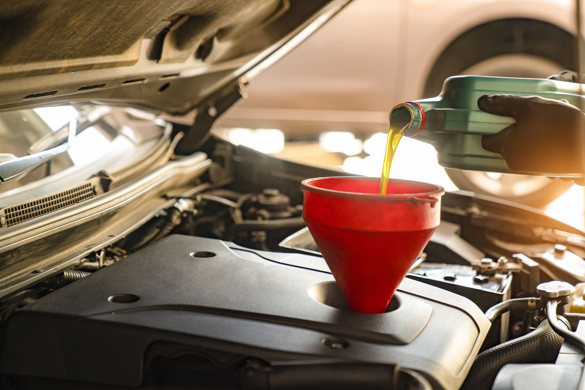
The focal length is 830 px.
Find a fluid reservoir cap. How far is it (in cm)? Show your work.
Position in the image: (554, 289)
Edge pixels: (536, 289), (574, 289)
Span in the image = 574 − 536 = 38 px
Physical span ≈ 5.4 cm
Distance from the camera = focal length × physical span ÷ span in the image = 830 × 5.4 ÷ 38 = 117.9 cm
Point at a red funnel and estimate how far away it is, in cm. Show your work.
Position in the image: (370, 233)
Edge pixels: (368, 178), (372, 312)
Span in the image = √((372 − 368)² + (312 − 178)²) = 134 px
Physical span ≈ 16.9 cm
Distance from the camera = focal length × physical span ÷ span in the image = 830 × 16.9 ÷ 134 = 104.7 cm
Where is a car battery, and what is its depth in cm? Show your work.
Position in the image: (471, 290)
Edge pixels: (425, 261), (508, 314)
Span in the image = √((508 − 425)² + (314 − 261)²) = 98 px
Physical span ≈ 14.9 cm
Distance from the camera = focal length × physical span ÷ span in the image = 830 × 14.9 ÷ 98 = 126.2 cm
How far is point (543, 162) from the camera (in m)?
1.278
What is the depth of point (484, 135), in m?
1.264
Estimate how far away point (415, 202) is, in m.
1.023
